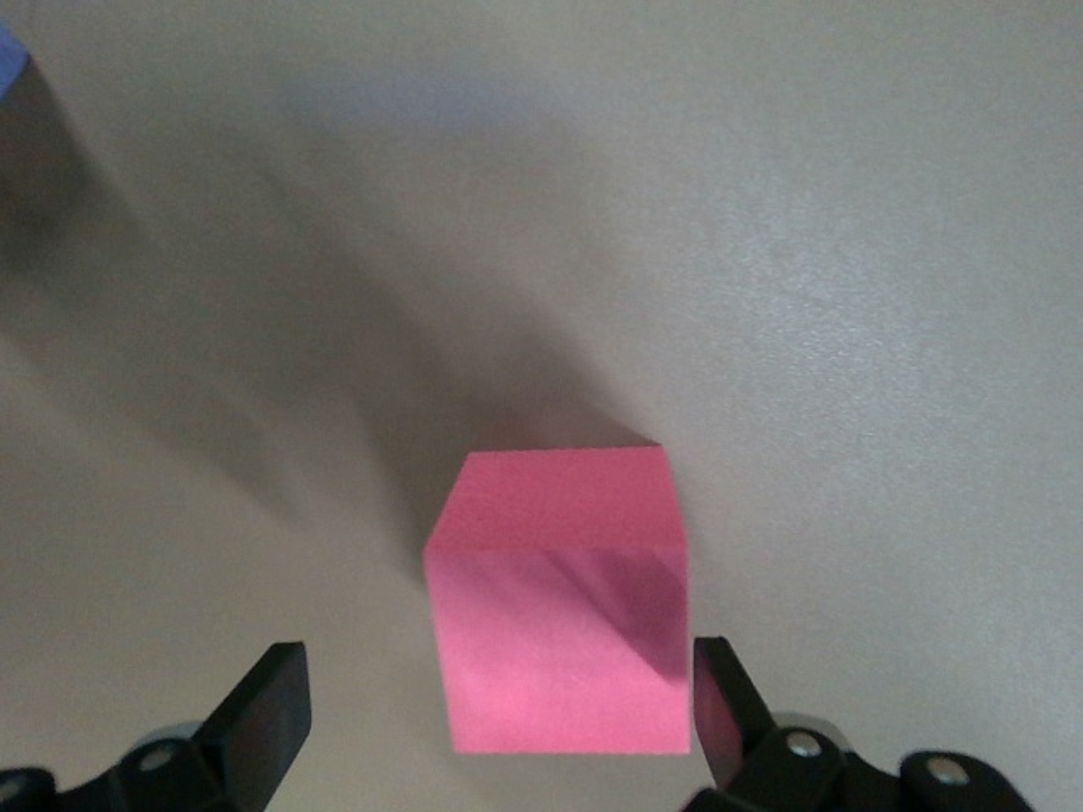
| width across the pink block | 0.058 metres |
